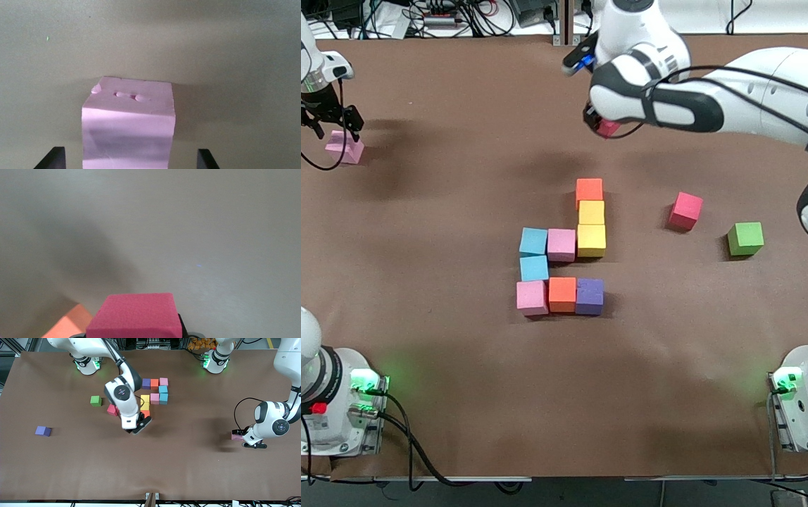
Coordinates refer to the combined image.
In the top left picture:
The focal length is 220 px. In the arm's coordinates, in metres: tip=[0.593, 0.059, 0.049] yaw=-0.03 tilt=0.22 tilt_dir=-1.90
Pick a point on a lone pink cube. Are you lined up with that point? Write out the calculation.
Lone pink cube: pixel (128, 131)
Where the gripper would land: (131, 160)
Error right in the image: about -0.001 m
Error up in the image: about 0.027 m
Image right, in the arm's axes = (cos(yaw), sin(yaw)) = (cos(-0.03), sin(-0.03)) = (1.000, -0.030)
Image up, in the arm's axes = (-sin(yaw), cos(yaw)) = (0.030, 1.000)
Move = error right * image right + error up * image up = -0.001 * (1.000, -0.030) + 0.027 * (0.030, 1.000) = (0.000, 0.027) m
Target = tip + move = (0.593, 0.059) + (0.000, 0.027) = (0.593, 0.086) m
Distance to move = sqrt(0.000^2 + 0.027^2) = 0.027 m
Lined up (within 0.02 m)? 0.027 >= 0.02, so no
